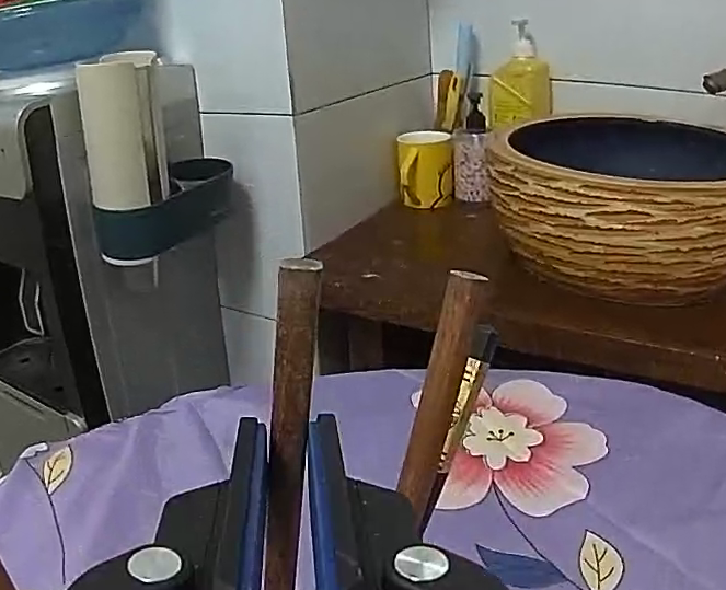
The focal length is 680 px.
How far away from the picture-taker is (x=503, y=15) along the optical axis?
3.312 ft

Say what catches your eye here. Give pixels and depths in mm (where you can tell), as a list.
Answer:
- basin [637, 210]: 608 mm
- water dispenser [62, 227]
- chopstick [292, 391]: 118 mm
- side table [621, 336]: 634 mm

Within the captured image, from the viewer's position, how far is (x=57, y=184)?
0.695 metres

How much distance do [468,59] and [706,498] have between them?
0.817 metres

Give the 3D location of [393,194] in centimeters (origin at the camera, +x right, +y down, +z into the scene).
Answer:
(4.9, -15.7, 104.9)

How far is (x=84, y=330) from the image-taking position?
2.562ft

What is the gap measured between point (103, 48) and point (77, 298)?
32.3cm

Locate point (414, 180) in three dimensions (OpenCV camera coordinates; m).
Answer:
(0.079, -0.173, 1.007)

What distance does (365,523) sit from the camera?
8.9cm

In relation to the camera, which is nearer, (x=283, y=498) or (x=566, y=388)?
(x=283, y=498)

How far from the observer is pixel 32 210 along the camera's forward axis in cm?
68.9

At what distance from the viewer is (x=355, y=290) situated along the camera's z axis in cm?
78.2

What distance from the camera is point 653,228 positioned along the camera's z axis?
610 millimetres

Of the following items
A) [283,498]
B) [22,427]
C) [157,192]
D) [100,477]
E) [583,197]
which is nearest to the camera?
[283,498]

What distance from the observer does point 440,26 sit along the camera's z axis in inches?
42.10

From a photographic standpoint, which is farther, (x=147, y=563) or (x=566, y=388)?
(x=566, y=388)

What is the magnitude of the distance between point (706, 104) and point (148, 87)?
79.4 centimetres

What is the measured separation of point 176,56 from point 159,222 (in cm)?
27.8
